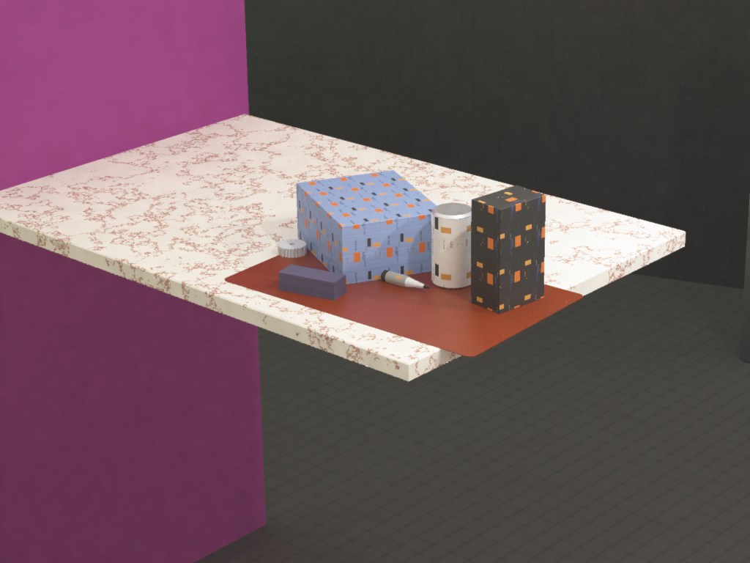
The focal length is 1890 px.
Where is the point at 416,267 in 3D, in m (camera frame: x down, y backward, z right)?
(-0.021, -2.974, 0.065)

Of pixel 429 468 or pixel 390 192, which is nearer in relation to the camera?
pixel 390 192

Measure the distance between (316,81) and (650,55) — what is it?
3.414ft

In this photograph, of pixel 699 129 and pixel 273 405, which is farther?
pixel 699 129

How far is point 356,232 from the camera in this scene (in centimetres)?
291.4

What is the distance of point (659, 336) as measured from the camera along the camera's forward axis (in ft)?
16.667

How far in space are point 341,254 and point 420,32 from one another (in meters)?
2.674

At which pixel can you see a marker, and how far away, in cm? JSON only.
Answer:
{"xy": [401, 280], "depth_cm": 292.1}

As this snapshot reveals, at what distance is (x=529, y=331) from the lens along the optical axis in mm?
5125

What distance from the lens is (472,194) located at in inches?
131.00

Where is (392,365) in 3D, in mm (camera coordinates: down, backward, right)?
(119, -2689, 25)

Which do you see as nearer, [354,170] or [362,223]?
[362,223]

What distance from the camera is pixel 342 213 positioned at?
2.956 metres

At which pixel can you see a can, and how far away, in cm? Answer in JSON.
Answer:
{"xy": [451, 245], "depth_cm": 288.4}

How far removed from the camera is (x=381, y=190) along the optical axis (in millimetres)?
3056

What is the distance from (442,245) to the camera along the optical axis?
288.8cm

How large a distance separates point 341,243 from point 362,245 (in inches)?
1.38

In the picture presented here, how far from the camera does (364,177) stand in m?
3.119

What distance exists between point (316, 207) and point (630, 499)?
1.527 metres
